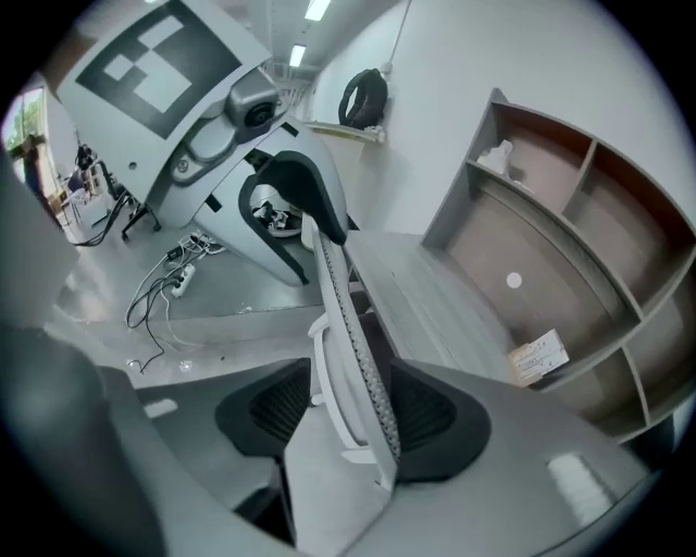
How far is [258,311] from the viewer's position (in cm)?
72.8

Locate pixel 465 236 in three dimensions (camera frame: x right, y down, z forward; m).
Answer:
(0.449, -0.161, 0.537)

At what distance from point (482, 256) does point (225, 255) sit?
1318mm

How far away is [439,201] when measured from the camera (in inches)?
24.51

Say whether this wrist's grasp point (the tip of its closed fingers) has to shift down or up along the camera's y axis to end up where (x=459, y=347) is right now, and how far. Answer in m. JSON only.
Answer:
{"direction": "down", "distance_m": 0.103}

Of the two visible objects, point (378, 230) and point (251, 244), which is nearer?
point (251, 244)

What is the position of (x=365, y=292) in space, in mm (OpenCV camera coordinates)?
(42, 31, 381)

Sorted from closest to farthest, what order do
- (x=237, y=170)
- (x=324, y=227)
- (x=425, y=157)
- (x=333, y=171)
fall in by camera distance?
(x=237, y=170)
(x=333, y=171)
(x=324, y=227)
(x=425, y=157)

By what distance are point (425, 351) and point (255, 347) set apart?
913mm

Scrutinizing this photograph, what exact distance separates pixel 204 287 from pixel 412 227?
1140 mm

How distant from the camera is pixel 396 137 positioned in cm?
77.0

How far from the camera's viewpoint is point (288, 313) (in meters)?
0.822

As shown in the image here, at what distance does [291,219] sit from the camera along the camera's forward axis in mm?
1140

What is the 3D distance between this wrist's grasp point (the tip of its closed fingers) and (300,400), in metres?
0.037

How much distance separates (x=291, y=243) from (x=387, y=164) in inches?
32.30

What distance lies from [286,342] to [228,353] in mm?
343

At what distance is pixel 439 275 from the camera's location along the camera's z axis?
1.605ft

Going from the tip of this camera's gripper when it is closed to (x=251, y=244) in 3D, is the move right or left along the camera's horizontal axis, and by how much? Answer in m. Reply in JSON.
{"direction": "left", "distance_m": 0.055}

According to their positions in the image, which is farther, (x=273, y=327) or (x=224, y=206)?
(x=273, y=327)

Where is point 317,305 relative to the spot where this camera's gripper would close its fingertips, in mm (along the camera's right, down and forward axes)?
(-156, 86, 744)

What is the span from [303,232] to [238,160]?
105.1 cm

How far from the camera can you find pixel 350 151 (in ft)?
2.300

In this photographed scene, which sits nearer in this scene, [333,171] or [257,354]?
[333,171]

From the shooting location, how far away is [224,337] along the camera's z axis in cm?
74.1

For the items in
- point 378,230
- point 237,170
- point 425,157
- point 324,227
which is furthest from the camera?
point 378,230

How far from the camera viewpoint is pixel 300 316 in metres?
0.869

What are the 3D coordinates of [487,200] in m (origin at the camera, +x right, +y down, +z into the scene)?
(0.480, -0.269, 0.432)
